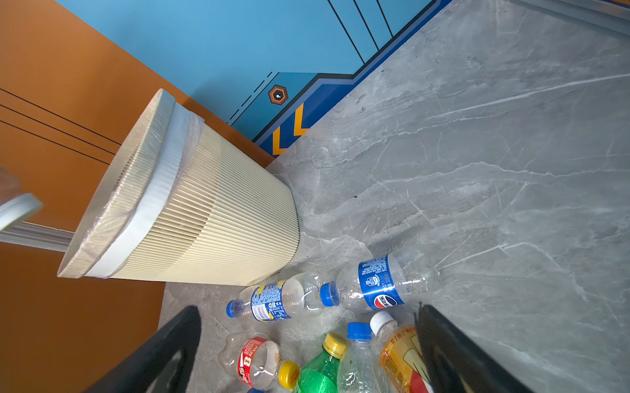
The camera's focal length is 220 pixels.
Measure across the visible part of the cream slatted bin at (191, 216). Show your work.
True size ≈ 35.3 cm
Edge pixels: (103, 178), (260, 280)
Apparent size = √((260 − 103)² + (280 − 178)²) = 187 px
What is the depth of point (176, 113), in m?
0.32
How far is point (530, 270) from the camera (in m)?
0.23
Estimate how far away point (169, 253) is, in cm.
29.9
